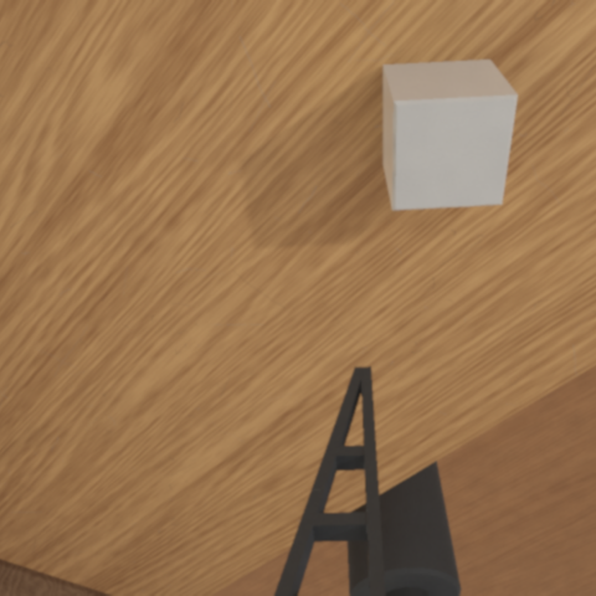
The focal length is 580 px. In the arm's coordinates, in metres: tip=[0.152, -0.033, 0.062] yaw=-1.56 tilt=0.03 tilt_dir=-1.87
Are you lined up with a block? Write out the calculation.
Block: at (446, 133)
Spot straight below the gripper: (436, 172)
Error right in the picture ≈ 0.002 m
Error up in the picture ≈ 0.014 m
Picture right, in the arm's axes = (cos(yaw), sin(yaw)) = (cos(-1.56), sin(-1.56)) = (0.011, -1.000)
Picture up, in the arm's axes = (-sin(yaw), cos(yaw)) = (1.000, 0.011)
Move = error right * picture right + error up * picture up = 0.002 * (0.011, -1.000) + 0.014 * (1.000, 0.011) = (0.014, -0.002) m
Target = tip + move = (0.152, -0.033) + (0.014, -0.002) = (0.166, -0.035) m
Distance to move = sqrt(0.014^2 + (-0.002)^2) = 0.014 m
Lined up (within 0.02 m)? 0.014 < 0.02, so yes
